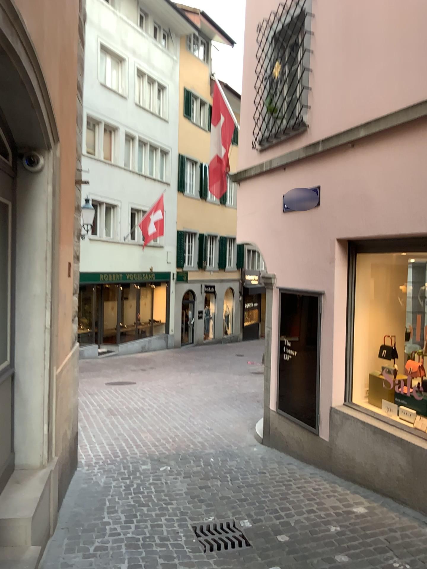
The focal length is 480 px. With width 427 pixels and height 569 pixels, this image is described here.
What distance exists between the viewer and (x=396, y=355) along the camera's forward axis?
452cm

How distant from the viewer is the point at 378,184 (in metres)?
4.35

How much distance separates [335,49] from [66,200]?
3258 mm

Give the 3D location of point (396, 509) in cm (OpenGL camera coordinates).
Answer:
(151, -188, -396)

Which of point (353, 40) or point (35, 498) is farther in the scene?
point (353, 40)

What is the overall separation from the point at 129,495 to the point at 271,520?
1.32 m

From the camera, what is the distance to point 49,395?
11.5 feet

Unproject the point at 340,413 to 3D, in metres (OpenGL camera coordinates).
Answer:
(1.27, -1.32, -4.79)

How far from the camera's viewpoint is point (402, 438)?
4.09 m

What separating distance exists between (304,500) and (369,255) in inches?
92.4

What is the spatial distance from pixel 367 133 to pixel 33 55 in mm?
2957

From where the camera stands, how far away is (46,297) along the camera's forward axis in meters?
3.51

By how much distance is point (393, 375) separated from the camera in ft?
14.8

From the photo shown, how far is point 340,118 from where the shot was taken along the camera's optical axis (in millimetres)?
4812

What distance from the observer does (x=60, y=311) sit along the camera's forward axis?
3.65 m

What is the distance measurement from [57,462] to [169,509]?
107cm

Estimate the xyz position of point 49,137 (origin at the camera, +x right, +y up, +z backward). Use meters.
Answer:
(-1.15, 1.01, -3.31)

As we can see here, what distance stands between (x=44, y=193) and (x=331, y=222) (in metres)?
2.91

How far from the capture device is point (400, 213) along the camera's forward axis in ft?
13.5
